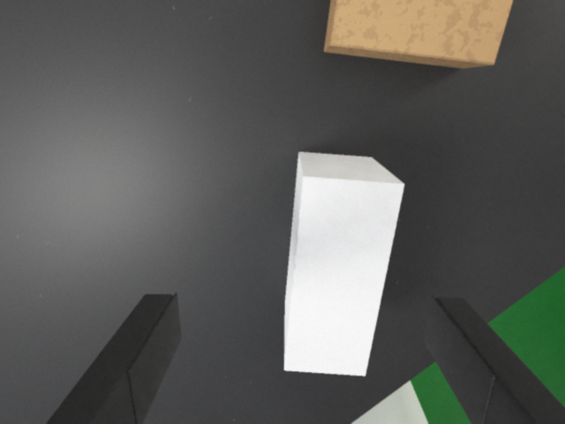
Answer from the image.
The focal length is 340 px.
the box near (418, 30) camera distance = 14.1 centimetres.
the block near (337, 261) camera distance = 14.7 centimetres.
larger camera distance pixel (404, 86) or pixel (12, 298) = Pixel (12, 298).
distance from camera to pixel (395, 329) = 22.8 centimetres.
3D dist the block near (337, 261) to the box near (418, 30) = 10.3 centimetres.
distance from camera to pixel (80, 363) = 24.3 centimetres.
